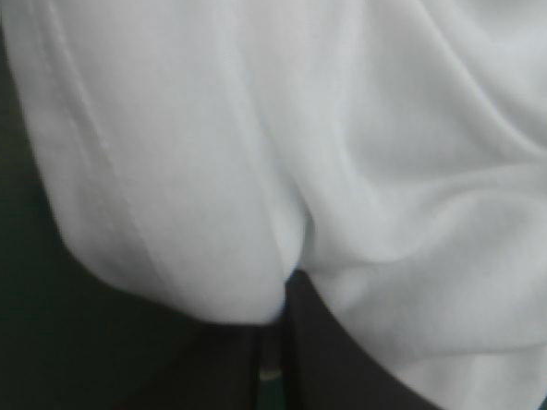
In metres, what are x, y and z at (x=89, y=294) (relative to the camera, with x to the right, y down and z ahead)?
(-0.043, 0.021, 0.109)

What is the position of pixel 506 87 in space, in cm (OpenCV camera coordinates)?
(5.6, -2.9, 11.0)

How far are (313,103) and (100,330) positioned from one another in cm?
7.5

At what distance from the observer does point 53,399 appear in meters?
0.12

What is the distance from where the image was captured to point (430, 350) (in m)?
0.12

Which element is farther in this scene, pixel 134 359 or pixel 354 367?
pixel 134 359

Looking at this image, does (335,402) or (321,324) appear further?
(321,324)

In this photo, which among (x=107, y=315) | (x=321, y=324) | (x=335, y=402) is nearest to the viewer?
(x=335, y=402)

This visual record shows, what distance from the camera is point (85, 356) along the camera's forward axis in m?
0.12

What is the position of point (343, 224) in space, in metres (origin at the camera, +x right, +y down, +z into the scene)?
(0.016, 0.004, 0.103)

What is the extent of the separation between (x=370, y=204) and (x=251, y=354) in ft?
0.15

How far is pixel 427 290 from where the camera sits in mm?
115

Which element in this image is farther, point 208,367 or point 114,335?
point 114,335

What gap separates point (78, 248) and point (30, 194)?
1.8cm

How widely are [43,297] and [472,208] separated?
0.11 metres

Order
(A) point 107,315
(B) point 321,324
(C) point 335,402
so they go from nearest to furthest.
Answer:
1. (C) point 335,402
2. (B) point 321,324
3. (A) point 107,315

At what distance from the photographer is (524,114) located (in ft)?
0.37

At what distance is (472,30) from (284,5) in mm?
48

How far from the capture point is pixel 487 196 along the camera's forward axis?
11.9 cm

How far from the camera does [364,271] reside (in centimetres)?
11.4

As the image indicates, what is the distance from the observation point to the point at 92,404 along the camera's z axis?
12.4cm

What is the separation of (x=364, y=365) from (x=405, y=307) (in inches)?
1.70

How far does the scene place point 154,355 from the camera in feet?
0.39
